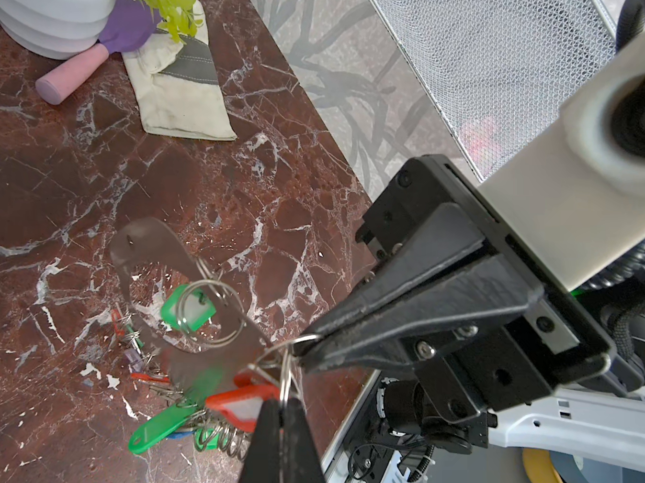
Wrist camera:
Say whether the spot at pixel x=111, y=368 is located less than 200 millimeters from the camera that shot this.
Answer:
no
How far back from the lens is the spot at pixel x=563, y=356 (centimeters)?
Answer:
13.6 centimeters
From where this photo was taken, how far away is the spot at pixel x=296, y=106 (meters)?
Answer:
0.597 meters
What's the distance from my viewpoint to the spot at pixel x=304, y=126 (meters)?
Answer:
0.593 meters
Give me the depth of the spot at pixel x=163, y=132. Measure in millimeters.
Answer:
389 millimeters
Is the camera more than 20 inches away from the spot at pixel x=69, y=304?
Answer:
no
